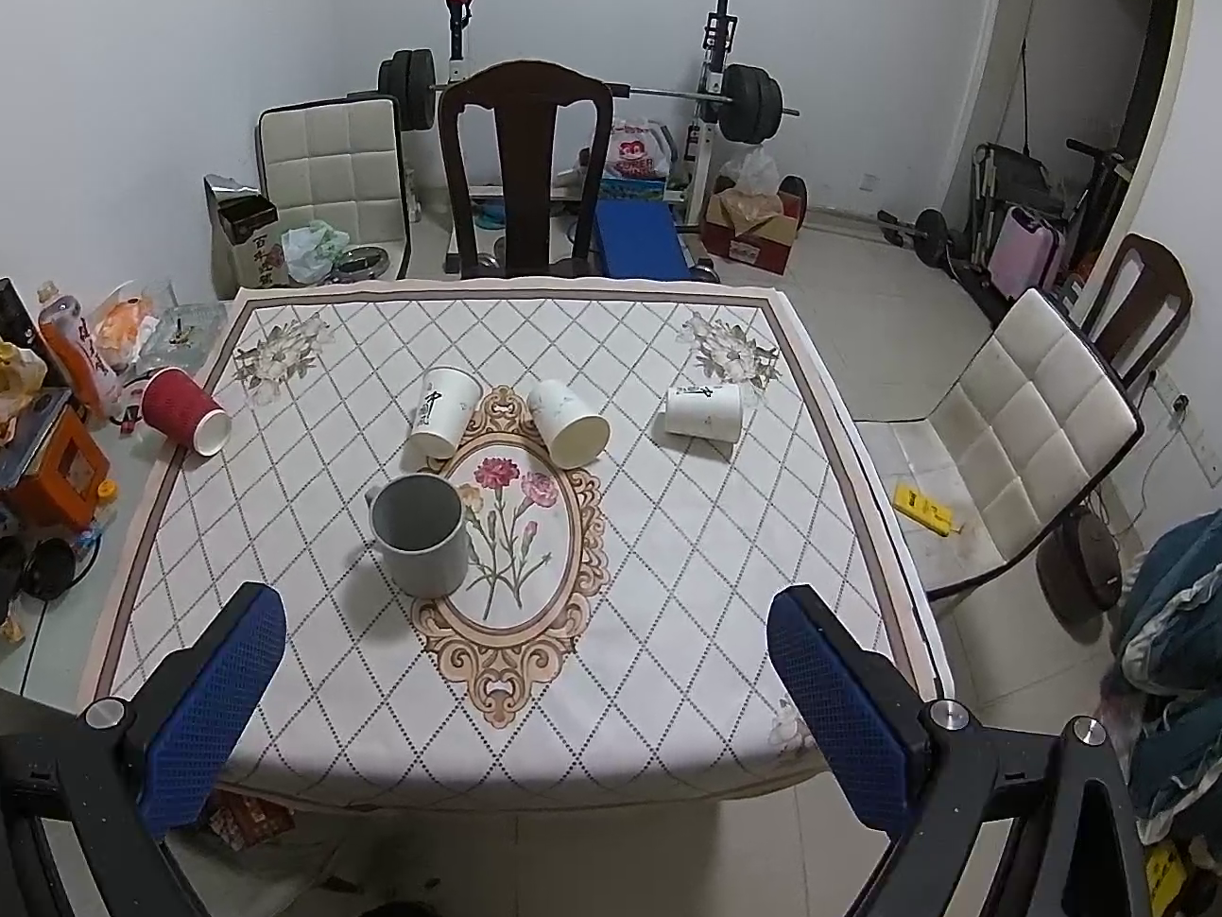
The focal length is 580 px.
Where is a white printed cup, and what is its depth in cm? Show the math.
Pixel: (574, 430)
Edges: (528, 397), (597, 456)
Apparent size = √((597 - 528)² + (456 - 397)²) = 91 px
Real size ≈ 10.2 cm
Depth = focal length × real size / apparent size = 580 × 10.2 / 91 = 65.0 cm
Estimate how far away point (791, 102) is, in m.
2.200
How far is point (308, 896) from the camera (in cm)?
76.7
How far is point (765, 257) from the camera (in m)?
2.231
